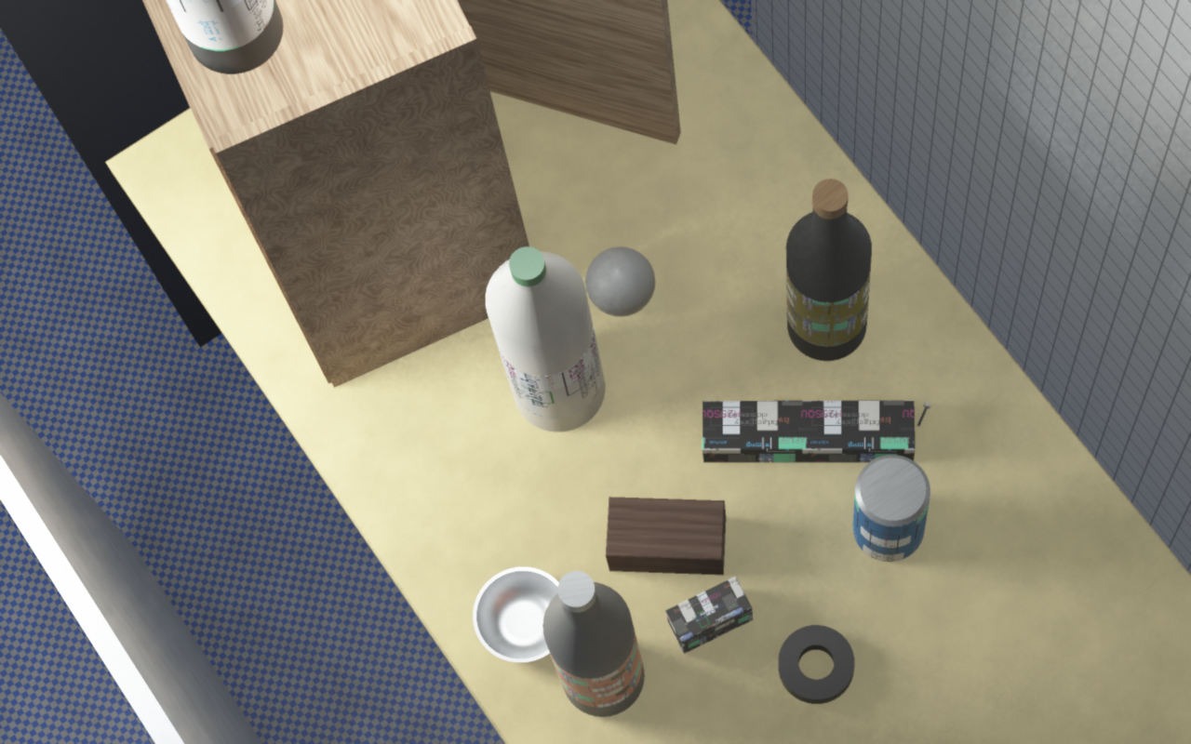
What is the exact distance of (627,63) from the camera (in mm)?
2377

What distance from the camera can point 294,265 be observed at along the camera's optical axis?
218.4 centimetres

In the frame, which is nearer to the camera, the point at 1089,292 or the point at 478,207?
the point at 478,207

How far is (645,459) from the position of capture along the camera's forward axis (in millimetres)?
2404

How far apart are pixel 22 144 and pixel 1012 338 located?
1.46 metres

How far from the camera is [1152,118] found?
230.2 centimetres

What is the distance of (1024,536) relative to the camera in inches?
92.56

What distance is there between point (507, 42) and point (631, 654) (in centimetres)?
61.2

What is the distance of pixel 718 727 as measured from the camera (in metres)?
2.31

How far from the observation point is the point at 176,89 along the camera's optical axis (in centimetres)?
293.4

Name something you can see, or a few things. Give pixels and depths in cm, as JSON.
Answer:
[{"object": "block", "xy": [665, 536], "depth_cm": 232.1}, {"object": "can", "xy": [890, 508], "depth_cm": 224.3}]

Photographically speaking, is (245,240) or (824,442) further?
(245,240)

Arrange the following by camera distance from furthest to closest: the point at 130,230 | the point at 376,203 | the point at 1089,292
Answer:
1. the point at 130,230
2. the point at 1089,292
3. the point at 376,203

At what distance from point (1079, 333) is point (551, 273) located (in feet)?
2.88

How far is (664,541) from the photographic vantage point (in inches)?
91.31

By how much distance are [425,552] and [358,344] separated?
0.671 feet

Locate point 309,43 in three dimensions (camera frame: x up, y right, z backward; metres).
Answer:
(0.255, -0.222, -1.984)

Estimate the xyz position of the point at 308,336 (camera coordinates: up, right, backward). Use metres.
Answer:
(0.033, -0.261, -2.323)
